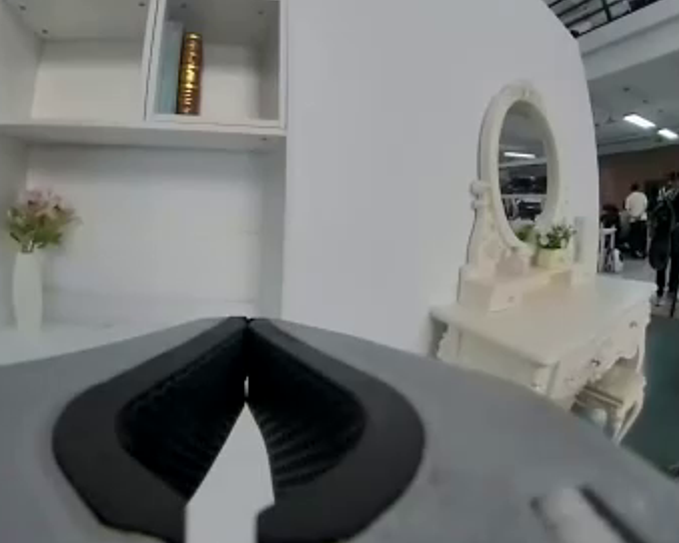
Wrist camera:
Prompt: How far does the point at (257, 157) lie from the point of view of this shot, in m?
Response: roughly 0.766 m

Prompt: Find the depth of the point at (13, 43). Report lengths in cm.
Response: roughly 30.0 cm

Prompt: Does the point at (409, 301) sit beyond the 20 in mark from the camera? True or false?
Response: true

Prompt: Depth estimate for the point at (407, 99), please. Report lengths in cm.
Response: roughly 92.6 cm

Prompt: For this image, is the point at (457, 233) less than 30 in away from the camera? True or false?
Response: false

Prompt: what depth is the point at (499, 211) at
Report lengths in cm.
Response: roughly 115.4 cm

